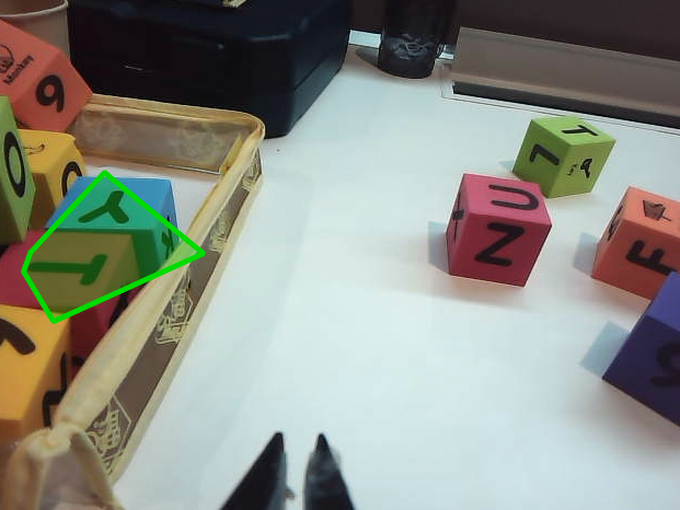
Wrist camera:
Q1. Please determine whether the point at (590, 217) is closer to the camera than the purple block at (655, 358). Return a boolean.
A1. False

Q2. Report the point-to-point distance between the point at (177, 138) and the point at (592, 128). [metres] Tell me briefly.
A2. 0.342 m

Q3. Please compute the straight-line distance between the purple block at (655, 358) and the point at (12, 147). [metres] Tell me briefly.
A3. Best guess: 0.326 m.

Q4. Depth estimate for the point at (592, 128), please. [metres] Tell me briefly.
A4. About 0.424 m from the camera.

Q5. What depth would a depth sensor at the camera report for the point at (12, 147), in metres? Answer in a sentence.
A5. I'd say 0.235 m.

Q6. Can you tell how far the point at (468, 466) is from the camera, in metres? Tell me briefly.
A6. About 0.223 m.

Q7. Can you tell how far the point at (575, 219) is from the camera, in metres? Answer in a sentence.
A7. I'd estimate 0.401 m.

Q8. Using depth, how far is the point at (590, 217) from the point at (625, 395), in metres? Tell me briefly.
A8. roughly 0.186 m

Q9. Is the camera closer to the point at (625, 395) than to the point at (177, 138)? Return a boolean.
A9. True

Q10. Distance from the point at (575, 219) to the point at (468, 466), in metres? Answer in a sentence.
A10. The distance is about 0.254 m.

